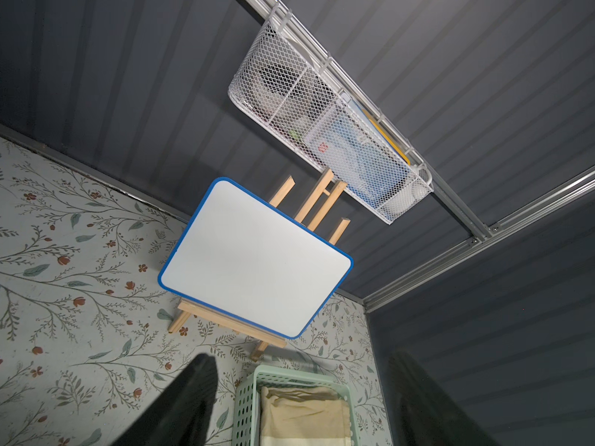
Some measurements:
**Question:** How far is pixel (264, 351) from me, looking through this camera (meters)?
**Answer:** Roughly 0.572 meters

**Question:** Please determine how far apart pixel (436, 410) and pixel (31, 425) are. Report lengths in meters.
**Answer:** Roughly 0.481 meters

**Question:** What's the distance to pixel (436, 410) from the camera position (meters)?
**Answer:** Roughly 0.065 meters

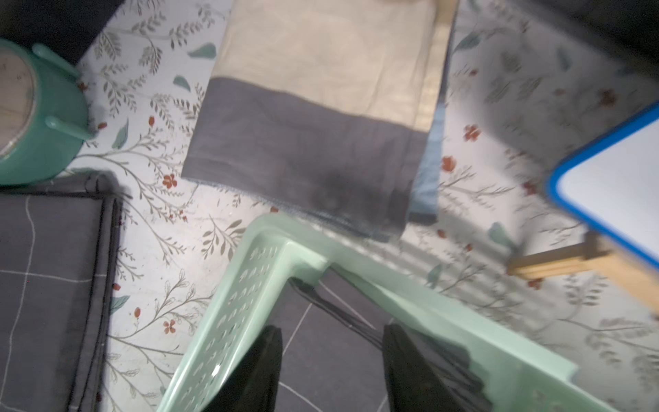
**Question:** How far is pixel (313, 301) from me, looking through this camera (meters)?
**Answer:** Roughly 0.195 meters

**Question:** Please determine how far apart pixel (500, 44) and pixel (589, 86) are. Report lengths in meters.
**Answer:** Roughly 0.098 meters

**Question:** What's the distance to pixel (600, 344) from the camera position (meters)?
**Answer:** Roughly 0.207 meters

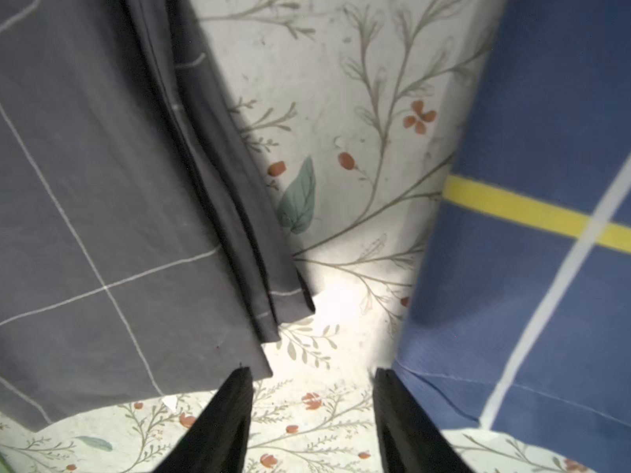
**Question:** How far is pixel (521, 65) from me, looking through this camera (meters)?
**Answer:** Roughly 0.085 meters

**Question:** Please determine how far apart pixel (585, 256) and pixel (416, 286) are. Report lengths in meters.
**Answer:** Roughly 0.066 meters

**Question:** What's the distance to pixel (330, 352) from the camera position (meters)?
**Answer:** Roughly 0.146 meters

